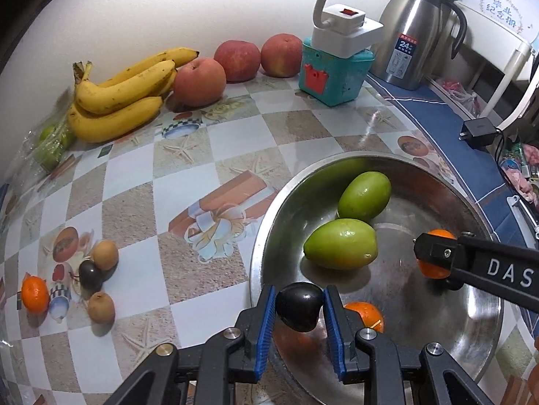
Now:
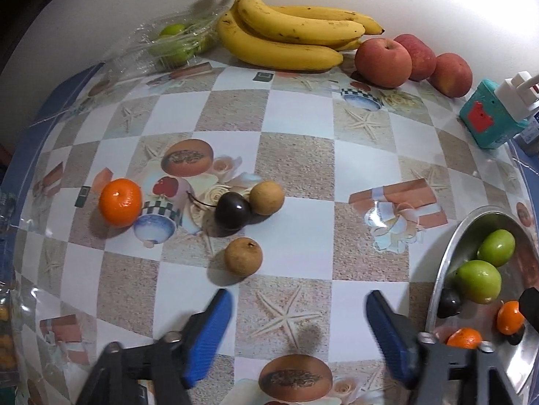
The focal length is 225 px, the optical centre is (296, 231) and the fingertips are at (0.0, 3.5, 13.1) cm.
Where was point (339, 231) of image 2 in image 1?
[166, 259]
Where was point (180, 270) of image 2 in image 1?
[79, 333]
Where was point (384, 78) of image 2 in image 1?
[198, 97]
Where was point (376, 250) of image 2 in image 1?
[203, 263]
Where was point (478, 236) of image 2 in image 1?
[334, 195]
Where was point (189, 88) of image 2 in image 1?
[60, 185]
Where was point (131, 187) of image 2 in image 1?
[36, 281]
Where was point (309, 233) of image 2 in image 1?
[143, 271]
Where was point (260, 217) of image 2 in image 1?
[108, 272]
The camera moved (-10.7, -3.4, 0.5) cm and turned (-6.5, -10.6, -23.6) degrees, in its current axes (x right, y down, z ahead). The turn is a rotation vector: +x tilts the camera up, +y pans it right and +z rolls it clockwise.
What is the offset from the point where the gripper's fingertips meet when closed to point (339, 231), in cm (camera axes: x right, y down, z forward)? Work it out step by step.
Match in image 1: (166, 259)
Lens distortion: too large to triangulate
Depth by eye: about 17.2 cm
Right of the camera = (x - centre x) * depth / focal length = (339 - 296) * 17.2 / 225 = 3.3 cm
Down from the camera = (y - centre y) * depth / focal length = (231 - 231) * 17.2 / 225 = 0.0 cm
From the fingertips = (right, down, depth) - fingertips = (3.3, 0.0, 17.2) - (0.0, 3.5, 13.1) = (3.3, -3.5, 4.1) cm
Between the fingers? no
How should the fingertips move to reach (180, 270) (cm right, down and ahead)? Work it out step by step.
Match in image 1: (79, 333)
Lens distortion: large, but it has little effect on this depth
Corrected for the turn = (79, 333) rotated by (6.5, 10.6, 23.6) degrees = (137, 221)
Shift in y = 221 - 270 = -49 px
Pixels from centre = 221 - 231 = -10 px
Depth = (focal length * move down - pixels from centre * move ahead) / shift = (225 * (-3.4) - (-10) * 0.5) / (-49) = (-765 - (-5)) / (-49) = -760 / (-49) = 15.5 cm
Right of the camera: about -8.9 cm
Down from the camera: about 3.0 cm
From the fingertips = (right, down, depth) - fingertips = (-8.9, 3.0, 15.5) - (0.0, 3.5, 13.1) = (-8.9, -0.5, 2.4) cm
Between the fingers? no
